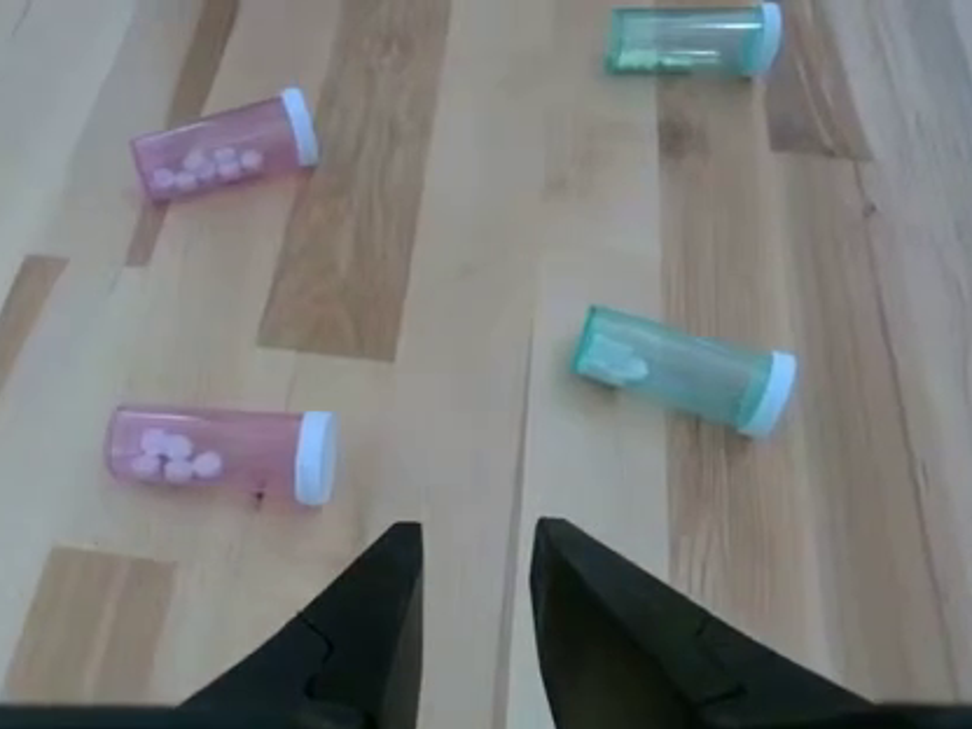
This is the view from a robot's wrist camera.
If the photo is rotated 90 degrees clockwise, which ends up farther left: the pink bottle located at <253, 141> or the white cap located at <316, 454>?
the white cap
If you stood beside the camera facing the same way as the lens, which side is the white cap located at <316, 454> on, left or right?
left
Would the white cap located at <316, 454> mostly fit inside a crop of the image's right half?
no
